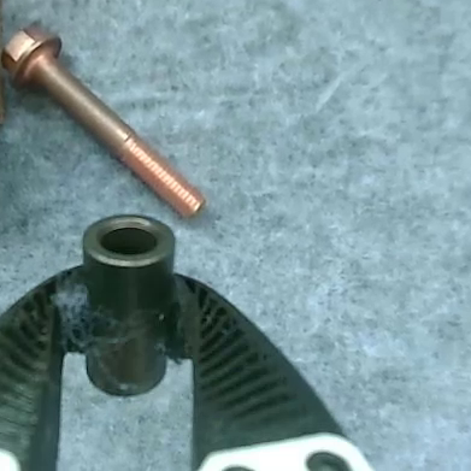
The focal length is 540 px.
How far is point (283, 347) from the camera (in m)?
0.161
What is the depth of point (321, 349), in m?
0.159
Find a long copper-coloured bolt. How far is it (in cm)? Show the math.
Location: (30, 52)
Edges: (13, 36), (192, 215)
Apparent span = √((192 − 13)² + (215 − 36)²) = 253 px
Physical span ≈ 7.4 cm
Distance from the camera = focal length × physical span / apparent span = 540 × 7.4 / 253 = 15.8 cm
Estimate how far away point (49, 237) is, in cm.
17.4
